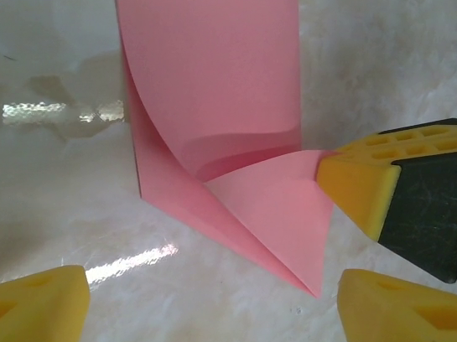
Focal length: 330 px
How far is the paper at x=210, y=26 from me, looking through this camera? Tell me briefly. In camera coordinates, the paper at x=210, y=26 has a depth of 13.3 centimetres.
Which one, up or down in the camera frame, makes the tool point straight at the paper at x=210, y=26? Tell me briefly. In image space, the end effector points at the paper at x=210, y=26 after moving up.
